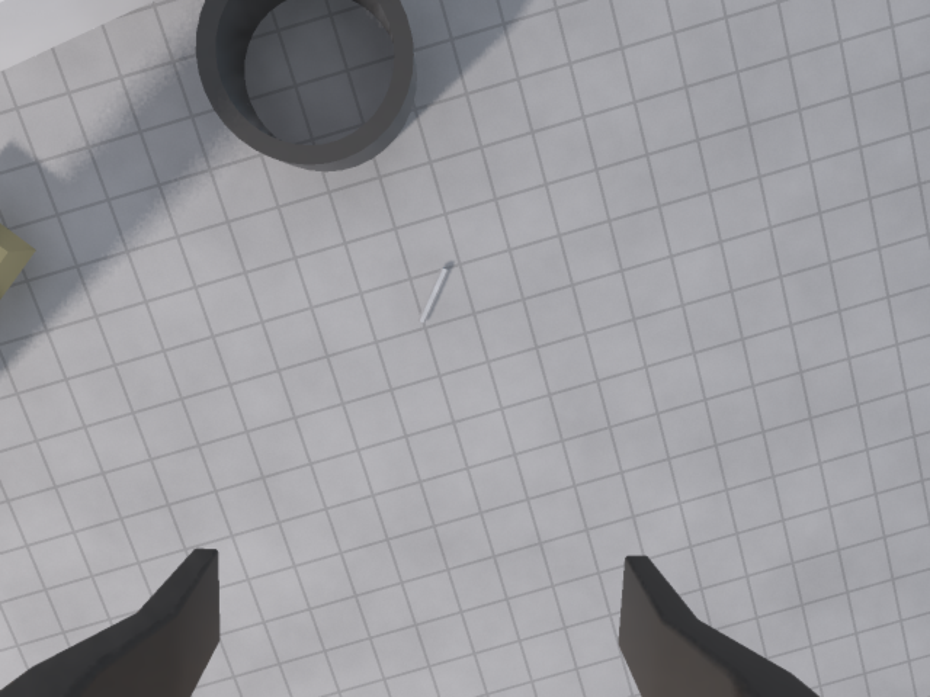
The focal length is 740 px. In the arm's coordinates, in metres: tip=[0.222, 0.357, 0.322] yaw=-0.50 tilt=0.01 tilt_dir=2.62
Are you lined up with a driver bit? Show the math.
Driver bit: at (433, 295)
Going straight down, the gripper lands at: (432, 364)
Error right in the image ≈ -0.001 m
Error up in the image ≈ 0.037 m
Image right, in the arm's axes = (cos(yaw), sin(yaw)) = (cos(-0.50), sin(-0.50)) = (0.878, -0.479)
Image up, in the arm's axes = (-sin(yaw), cos(yaw)) = (0.479, 0.878)
Move = error right × image right + error up × image up = -0.001 × (0.878, -0.479) + 0.037 × (0.479, 0.878) = (0.017, 0.033) m
New position = tip + move = (0.222, 0.357) + (0.017, 0.033) = (0.239, 0.390) m
Length of the move = √(0.017² + 0.033²) = 0.037 m
Lined up (within 0.02 m)? 0.037 ≥ 0.02, so no
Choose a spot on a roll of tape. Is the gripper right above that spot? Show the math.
Roll of tape: at (233, 99)
Going straight down, the gripper lands at: (432, 364)
Error right in the image ≈ -0.091 m
Error up in the image ≈ 0.125 m
Image right, in the arm's axes = (cos(yaw), sin(yaw)) = (cos(-0.50), sin(-0.50)) = (0.878, -0.479)
Image up, in the arm's axes = (-sin(yaw), cos(yaw)) = (0.479, 0.878)
Move = error right × image right + error up × image up = -0.091 × (0.878, -0.479) + 0.125 × (0.479, 0.878) = (-0.020, 0.153) m
New position = tip + move = (0.222, 0.357) + (-0.020, 0.153) = (0.202, 0.510) m
Length of the move = √((-0.020)² + 0.153²) = 0.154 m
Lined up (within 0.02 m)? 0.154 ≥ 0.02, so no
